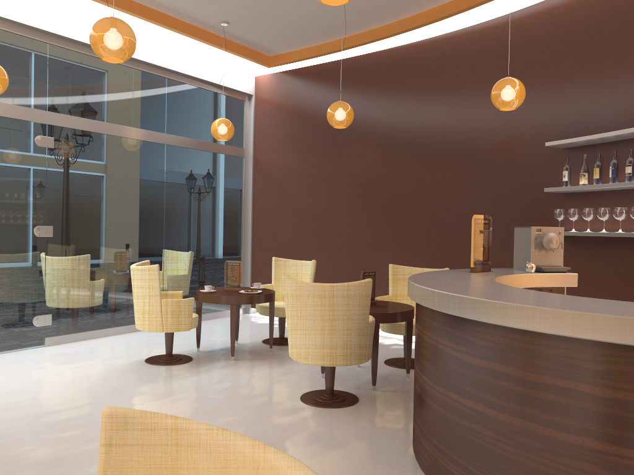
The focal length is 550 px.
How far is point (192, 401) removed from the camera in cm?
435

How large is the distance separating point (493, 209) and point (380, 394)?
2671 millimetres

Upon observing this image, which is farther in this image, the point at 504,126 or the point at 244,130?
the point at 244,130

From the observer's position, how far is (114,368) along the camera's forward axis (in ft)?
17.4

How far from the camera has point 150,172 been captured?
7.28 m

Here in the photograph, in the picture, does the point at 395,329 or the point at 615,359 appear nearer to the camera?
the point at 615,359

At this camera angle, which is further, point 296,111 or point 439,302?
point 296,111

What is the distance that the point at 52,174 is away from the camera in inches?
244

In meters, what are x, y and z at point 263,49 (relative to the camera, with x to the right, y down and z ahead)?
(-0.78, -2.75, 8.04)

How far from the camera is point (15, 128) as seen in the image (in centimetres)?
585

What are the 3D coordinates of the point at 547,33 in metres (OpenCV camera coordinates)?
(2.36, -2.10, 5.64)

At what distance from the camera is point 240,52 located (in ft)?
25.7

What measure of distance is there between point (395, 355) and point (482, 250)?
2458 millimetres

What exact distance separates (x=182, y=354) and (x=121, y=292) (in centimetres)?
154

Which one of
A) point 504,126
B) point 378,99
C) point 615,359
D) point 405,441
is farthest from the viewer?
point 378,99

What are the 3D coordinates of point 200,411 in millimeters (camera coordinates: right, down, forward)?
(-876, 1308, 4120)

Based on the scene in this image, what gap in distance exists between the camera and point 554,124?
219 inches

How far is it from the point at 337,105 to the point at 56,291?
381 centimetres

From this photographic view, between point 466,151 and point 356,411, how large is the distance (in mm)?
3562

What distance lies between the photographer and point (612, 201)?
4989 millimetres

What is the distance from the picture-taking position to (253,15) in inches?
265

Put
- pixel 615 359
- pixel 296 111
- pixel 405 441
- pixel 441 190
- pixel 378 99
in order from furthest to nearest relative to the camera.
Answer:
1. pixel 296 111
2. pixel 378 99
3. pixel 441 190
4. pixel 405 441
5. pixel 615 359

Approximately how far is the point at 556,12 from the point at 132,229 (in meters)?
5.48
